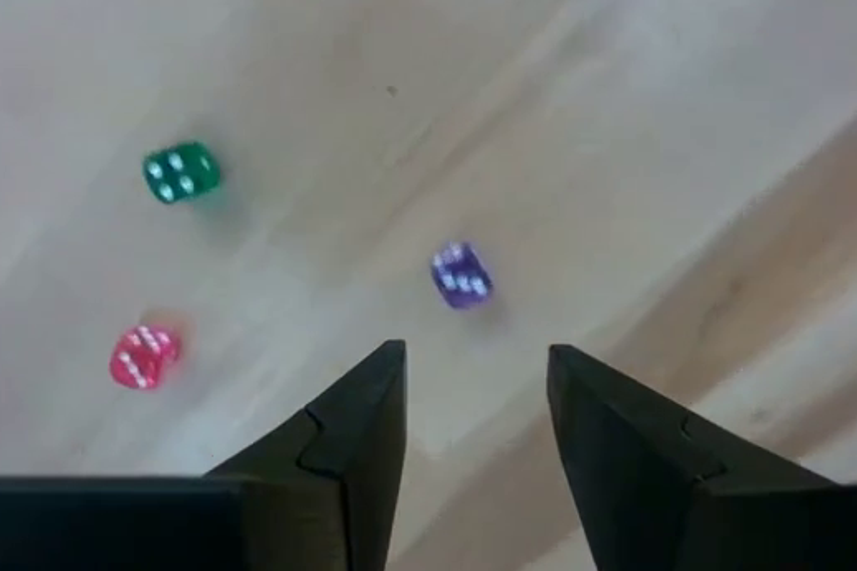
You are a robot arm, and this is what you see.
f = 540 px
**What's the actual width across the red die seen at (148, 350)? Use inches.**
Side to side, the width of the red die seen at (148, 350) is about 0.6 inches.

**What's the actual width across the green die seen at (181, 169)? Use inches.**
Side to side, the width of the green die seen at (181, 169) is about 0.7 inches.

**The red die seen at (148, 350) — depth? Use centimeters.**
The red die seen at (148, 350) appears at a camera distance of 15.5 centimeters.

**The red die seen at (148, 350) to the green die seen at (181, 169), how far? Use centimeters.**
As the crow flies, the red die seen at (148, 350) to the green die seen at (181, 169) is 5.5 centimeters.

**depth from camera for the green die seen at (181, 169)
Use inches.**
From the lens, the green die seen at (181, 169) is about 5.4 inches away.

